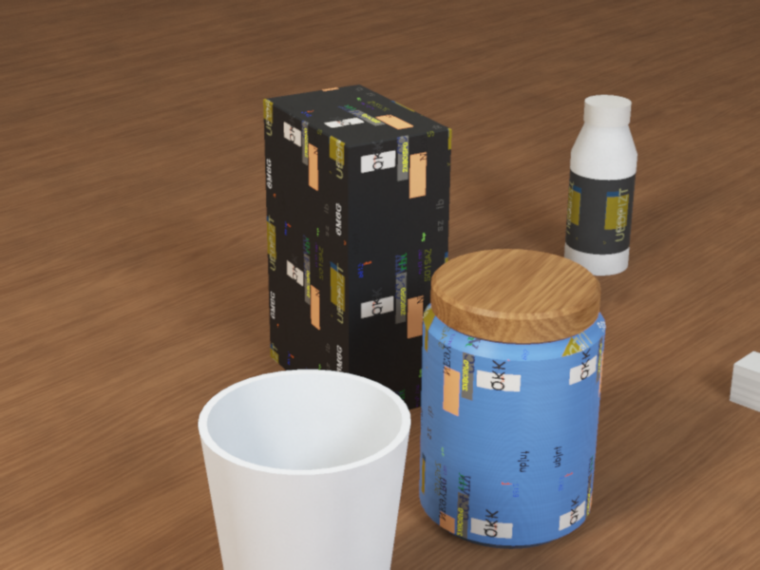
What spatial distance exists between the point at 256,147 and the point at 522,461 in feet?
2.03

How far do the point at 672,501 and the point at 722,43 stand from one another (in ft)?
3.12

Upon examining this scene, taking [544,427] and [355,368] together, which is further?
[355,368]

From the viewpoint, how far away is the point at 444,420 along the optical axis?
625 mm

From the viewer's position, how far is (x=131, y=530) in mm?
654

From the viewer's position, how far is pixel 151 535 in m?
0.65

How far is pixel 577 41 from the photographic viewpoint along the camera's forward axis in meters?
1.53

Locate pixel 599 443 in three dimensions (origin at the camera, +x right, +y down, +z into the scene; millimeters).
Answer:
(116, 83, 731)

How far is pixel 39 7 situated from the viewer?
166.2 centimetres

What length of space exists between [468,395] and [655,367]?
0.23 meters

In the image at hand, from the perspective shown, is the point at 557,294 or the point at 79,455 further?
the point at 79,455

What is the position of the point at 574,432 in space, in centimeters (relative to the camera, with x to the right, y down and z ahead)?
(8.7, 6.6, 62.1)

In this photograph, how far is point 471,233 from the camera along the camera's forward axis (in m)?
1.00

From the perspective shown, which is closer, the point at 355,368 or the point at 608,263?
the point at 355,368

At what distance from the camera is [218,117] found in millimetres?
1258

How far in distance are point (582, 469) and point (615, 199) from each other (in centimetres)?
31.7

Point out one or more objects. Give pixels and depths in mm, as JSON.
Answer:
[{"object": "bottle", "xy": [601, 187], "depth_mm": 909}, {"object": "box", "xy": [353, 233], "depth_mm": 700}]

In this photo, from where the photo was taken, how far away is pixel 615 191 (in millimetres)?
910
